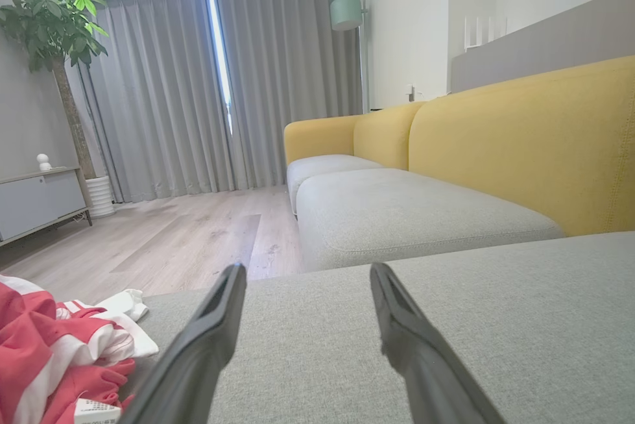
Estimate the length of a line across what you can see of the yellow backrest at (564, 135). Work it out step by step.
Real span ≈ 39.5 cm
Opposite edges: (564, 69), (564, 230)
Span in the image = 230 − 69 = 161 px
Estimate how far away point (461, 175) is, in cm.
117.3
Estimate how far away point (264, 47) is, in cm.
333.0
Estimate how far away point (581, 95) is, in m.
0.68
